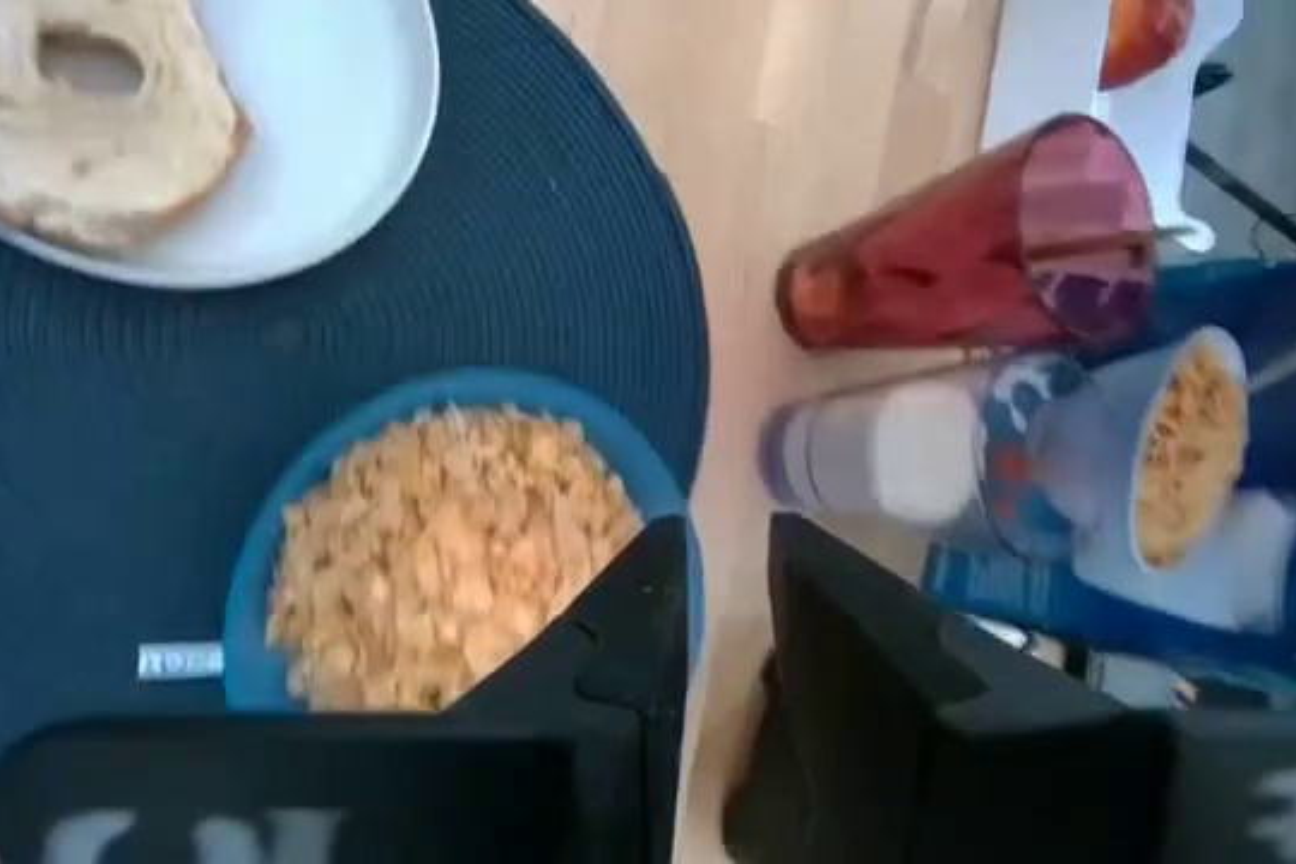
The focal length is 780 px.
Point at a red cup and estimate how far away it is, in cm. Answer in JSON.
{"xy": [1002, 260], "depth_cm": 30.0}
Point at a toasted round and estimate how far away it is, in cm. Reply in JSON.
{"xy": [85, 164], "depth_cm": 25.9}
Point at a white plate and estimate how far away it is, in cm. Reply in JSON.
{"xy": [330, 68], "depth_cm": 31.4}
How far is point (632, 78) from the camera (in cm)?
39.3
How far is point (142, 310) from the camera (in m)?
0.280
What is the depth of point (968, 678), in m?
0.063
